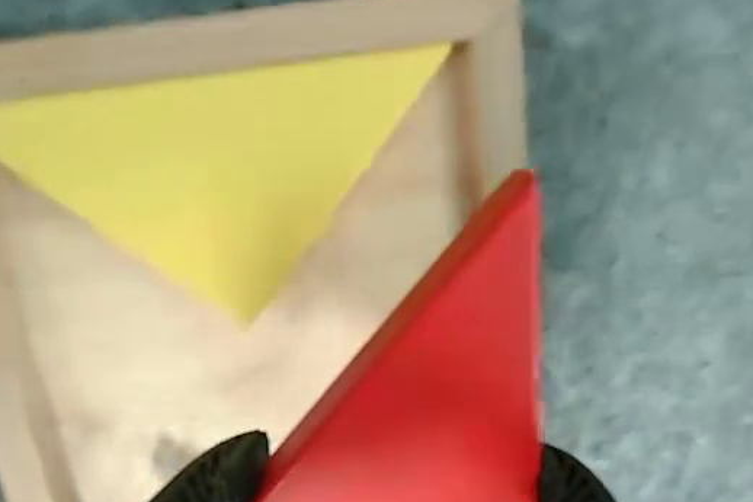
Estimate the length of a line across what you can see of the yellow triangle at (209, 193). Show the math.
Actual span ≈ 4.5 cm
Endpoints: (194, 78), (226, 313)
Apparent span = √((226 − 194)² + (313 − 78)²) = 237 px
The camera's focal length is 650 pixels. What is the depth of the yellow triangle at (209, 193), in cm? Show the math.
Distance = focal length × actual span / apparent span = 650 × 4.5 / 237 = 12.3 cm
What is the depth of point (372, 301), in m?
0.147
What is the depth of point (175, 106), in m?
0.123
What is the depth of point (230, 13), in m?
0.120
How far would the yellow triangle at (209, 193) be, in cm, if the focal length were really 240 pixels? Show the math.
Distance = focal length × actual span / apparent span = 240 × 4.5 / 237 = 4.6 cm
